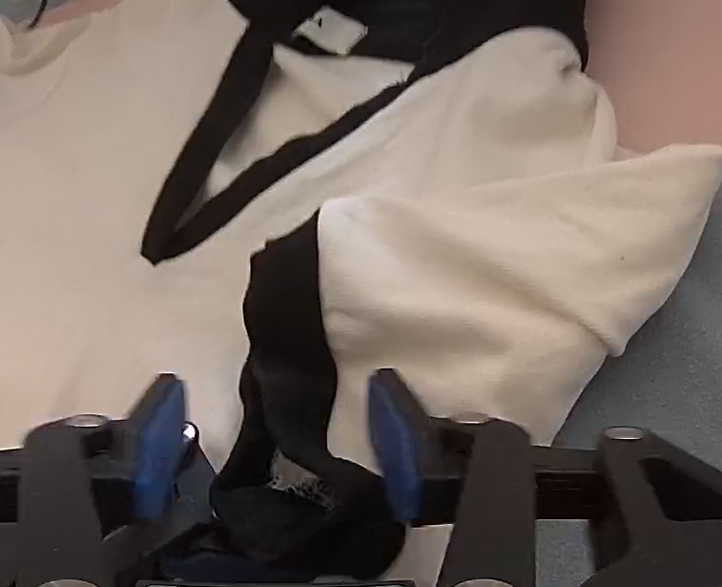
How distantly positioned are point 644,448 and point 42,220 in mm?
276

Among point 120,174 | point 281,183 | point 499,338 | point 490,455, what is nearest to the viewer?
point 490,455

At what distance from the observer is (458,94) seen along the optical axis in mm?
223

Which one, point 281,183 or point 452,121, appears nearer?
point 452,121

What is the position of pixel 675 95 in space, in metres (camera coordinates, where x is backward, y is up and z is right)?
(-0.229, 0.067, 0.114)

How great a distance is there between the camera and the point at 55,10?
435mm

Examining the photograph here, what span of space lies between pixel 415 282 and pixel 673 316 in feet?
0.223

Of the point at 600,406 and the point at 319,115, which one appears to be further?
the point at 319,115

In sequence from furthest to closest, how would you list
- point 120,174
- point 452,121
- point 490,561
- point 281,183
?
point 120,174 → point 281,183 → point 452,121 → point 490,561

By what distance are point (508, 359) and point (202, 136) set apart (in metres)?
0.172

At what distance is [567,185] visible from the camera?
0.170m

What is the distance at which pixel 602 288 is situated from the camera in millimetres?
157

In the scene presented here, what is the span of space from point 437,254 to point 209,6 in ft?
0.722

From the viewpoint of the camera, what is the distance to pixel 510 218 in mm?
172

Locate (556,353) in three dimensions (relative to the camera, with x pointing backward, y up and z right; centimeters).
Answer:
(-15.5, -1.4, 4.4)

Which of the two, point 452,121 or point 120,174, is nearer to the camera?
point 452,121

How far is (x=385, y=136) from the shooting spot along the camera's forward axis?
0.234 m

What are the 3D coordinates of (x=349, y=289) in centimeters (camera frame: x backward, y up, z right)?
(-17.0, 0.1, -0.3)

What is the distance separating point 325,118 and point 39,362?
5.66 inches

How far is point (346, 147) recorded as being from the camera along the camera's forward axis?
0.792 feet

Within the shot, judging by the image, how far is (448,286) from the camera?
0.556 feet

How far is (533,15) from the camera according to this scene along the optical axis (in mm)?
234

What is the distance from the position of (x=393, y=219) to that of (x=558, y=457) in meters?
0.097
